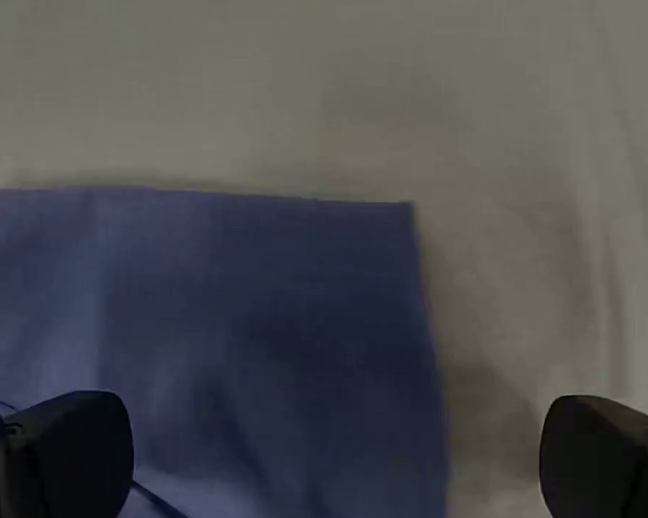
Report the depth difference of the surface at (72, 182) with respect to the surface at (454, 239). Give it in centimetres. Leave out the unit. 3
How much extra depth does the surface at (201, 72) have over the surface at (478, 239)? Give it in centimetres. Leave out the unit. 4
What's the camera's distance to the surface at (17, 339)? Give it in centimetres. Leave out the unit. 13
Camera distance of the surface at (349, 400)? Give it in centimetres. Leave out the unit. 11
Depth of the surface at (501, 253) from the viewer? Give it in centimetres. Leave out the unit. 12
